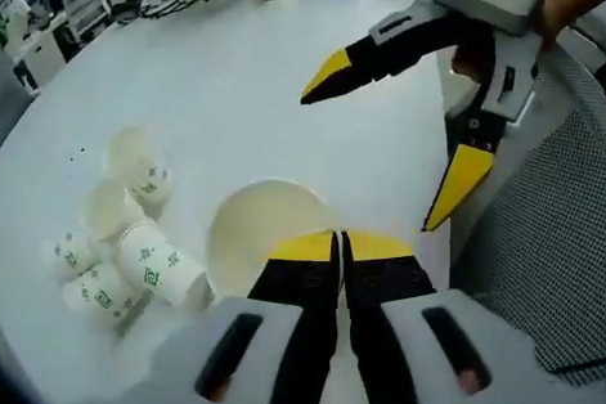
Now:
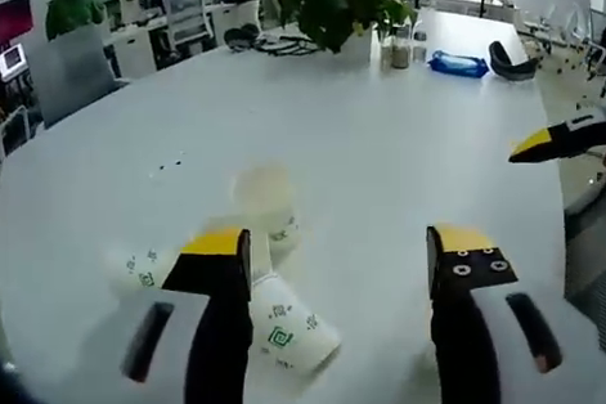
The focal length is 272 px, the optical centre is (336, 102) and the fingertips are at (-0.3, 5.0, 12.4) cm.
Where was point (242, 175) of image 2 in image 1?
[112, 141]
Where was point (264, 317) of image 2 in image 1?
[136, 261]
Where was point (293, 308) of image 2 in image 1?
[157, 249]
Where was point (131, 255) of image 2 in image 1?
[57, 241]
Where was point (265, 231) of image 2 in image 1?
[126, 186]
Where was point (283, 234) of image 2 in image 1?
[152, 186]
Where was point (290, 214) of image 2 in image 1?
[149, 166]
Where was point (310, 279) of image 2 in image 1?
[182, 220]
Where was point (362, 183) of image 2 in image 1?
[226, 120]
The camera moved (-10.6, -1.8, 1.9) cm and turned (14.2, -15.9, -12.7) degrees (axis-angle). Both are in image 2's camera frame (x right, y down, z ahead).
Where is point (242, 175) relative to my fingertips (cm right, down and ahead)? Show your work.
In image 1: (112, 141)
Lens distortion: too large to triangulate
Depth ~ 27.5 cm
Right of the camera ~ -10.1 cm
Down from the camera ~ 8.0 cm
Offset = (right, down, depth) - fingertips = (-10.1, 8.0, 27.5) - (-0.3, 5.0, 12.4) = (-9.8, 3.0, 15.1) cm
Between the fingers? no
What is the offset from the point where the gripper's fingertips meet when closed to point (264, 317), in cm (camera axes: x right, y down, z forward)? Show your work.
In image 1: (136, 261)
Lens distortion: too large to triangulate
Depth ~ 15.2 cm
Right of the camera ~ -5.4 cm
Down from the camera ~ 16.2 cm
Offset = (right, down, depth) - fingertips = (-5.4, 16.2, 15.2) - (-0.3, 5.0, 12.4) = (-5.1, 11.2, 2.8) cm
Between the fingers? no
